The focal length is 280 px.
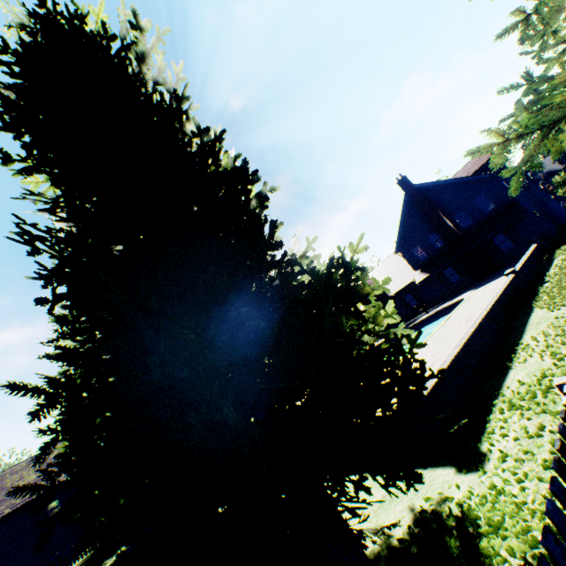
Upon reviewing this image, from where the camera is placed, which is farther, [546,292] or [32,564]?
[32,564]

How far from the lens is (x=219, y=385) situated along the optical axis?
346 cm

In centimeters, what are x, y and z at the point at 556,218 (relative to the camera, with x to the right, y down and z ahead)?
(2563, -600, 2650)

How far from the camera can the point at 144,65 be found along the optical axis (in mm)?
5336

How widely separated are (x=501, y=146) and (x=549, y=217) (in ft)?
109

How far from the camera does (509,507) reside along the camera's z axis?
3453mm

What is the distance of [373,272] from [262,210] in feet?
119

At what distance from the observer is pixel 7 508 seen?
24906 millimetres

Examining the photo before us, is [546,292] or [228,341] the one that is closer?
[228,341]

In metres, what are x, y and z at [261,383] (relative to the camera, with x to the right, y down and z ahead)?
(-0.22, 1.02, 2.88)

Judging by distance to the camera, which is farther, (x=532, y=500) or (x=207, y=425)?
(x=532, y=500)

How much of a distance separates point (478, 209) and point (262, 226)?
27.2 meters

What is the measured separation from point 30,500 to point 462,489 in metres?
37.1

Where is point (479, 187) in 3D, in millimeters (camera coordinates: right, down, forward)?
(16927, -8178, 24344)

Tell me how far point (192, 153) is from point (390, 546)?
6768mm

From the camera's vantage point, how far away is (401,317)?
107 ft

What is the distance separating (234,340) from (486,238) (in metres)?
27.4

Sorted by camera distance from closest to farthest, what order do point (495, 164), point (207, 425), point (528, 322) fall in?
point (207, 425), point (495, 164), point (528, 322)

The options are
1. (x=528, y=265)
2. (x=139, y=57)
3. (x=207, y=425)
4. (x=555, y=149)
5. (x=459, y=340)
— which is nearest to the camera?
(x=207, y=425)

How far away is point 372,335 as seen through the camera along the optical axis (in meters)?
4.37

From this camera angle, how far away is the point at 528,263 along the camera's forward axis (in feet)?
48.6

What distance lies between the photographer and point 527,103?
8.13 ft

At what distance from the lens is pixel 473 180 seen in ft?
80.4
